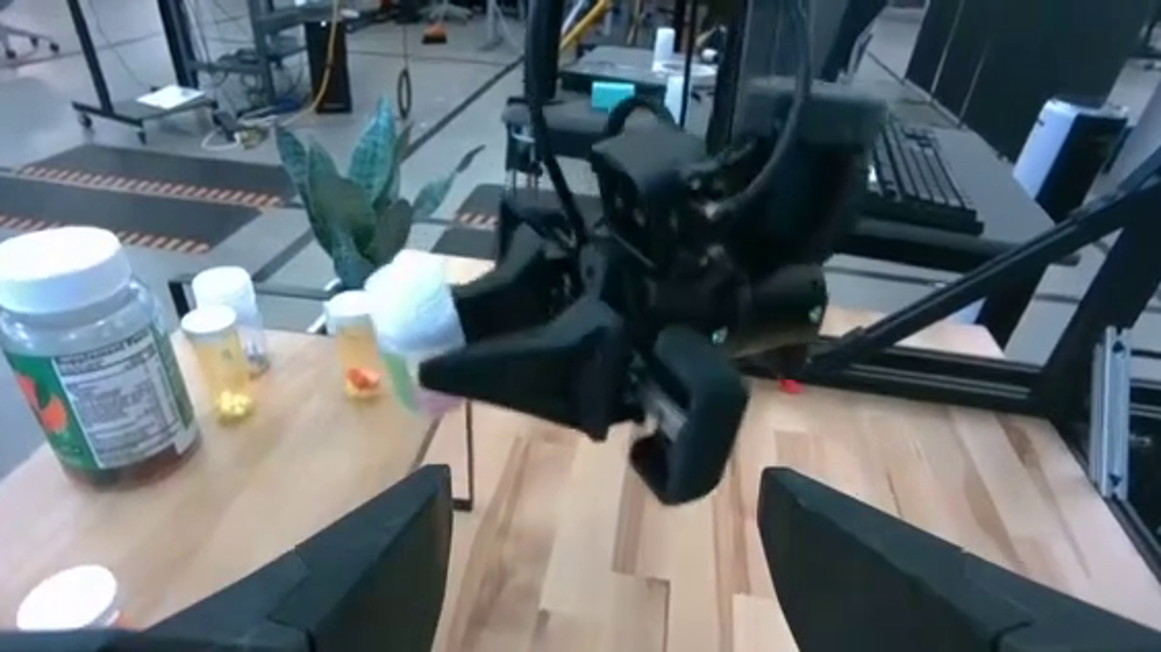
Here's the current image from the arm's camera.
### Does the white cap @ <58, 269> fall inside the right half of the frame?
no

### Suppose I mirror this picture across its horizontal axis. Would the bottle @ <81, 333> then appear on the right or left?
left

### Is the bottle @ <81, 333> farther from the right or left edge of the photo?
right

